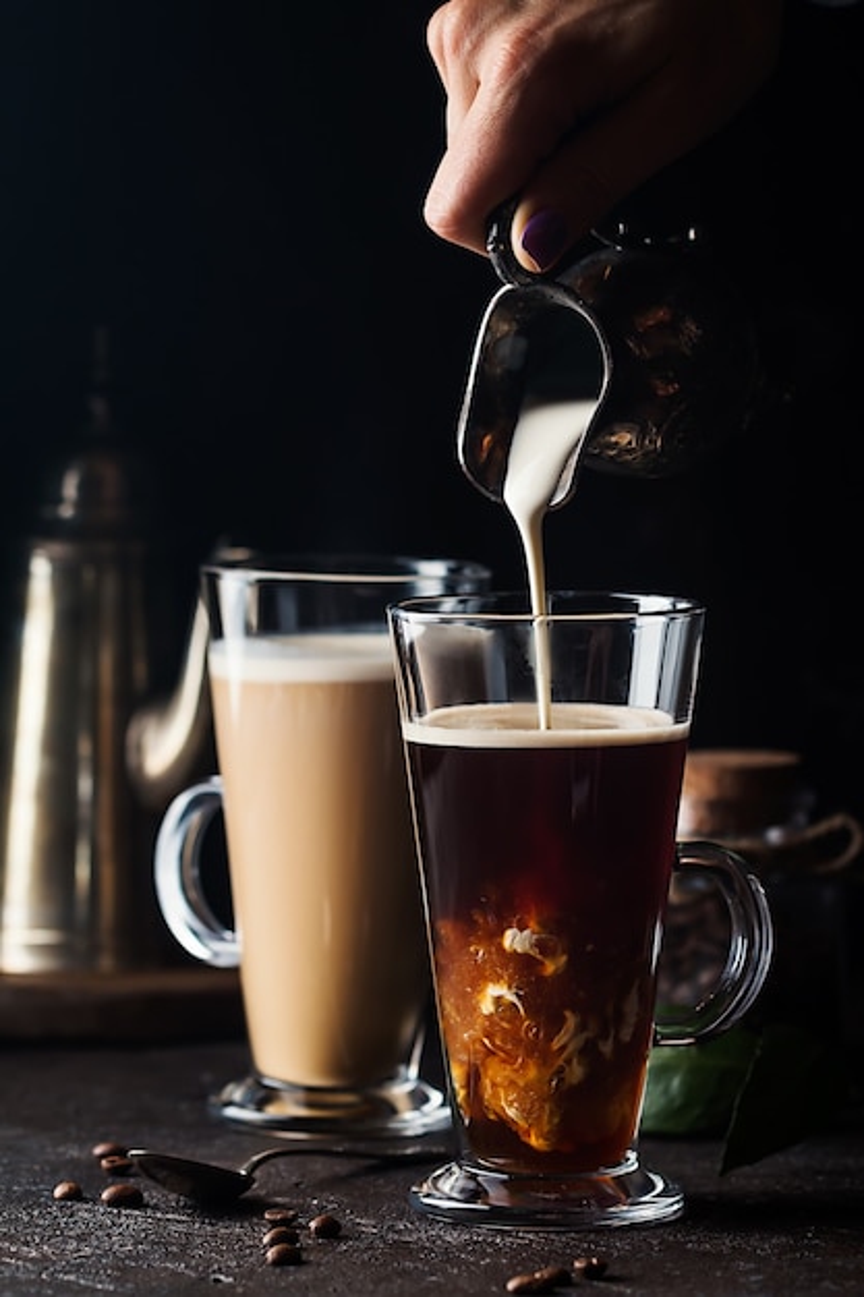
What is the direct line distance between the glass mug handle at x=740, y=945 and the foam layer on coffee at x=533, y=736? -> 84 mm
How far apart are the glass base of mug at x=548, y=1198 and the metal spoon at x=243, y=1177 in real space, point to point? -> 79 mm
